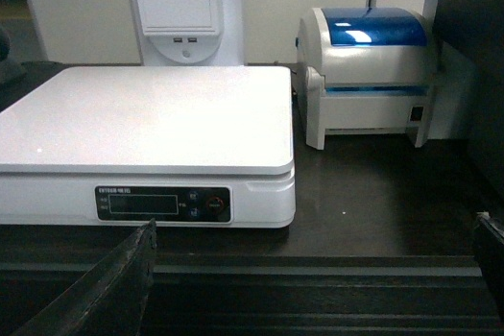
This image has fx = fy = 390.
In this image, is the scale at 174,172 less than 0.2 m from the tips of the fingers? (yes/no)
No
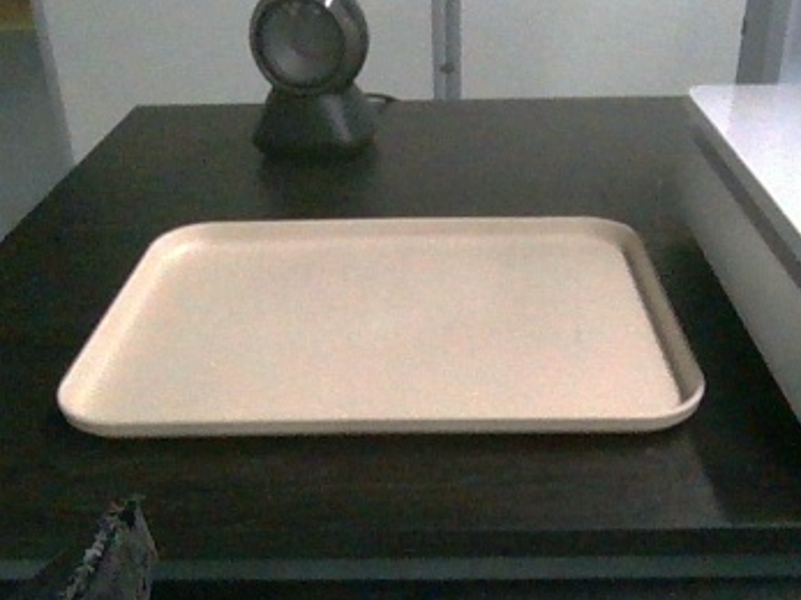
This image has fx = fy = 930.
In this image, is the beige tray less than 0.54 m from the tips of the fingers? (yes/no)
Yes
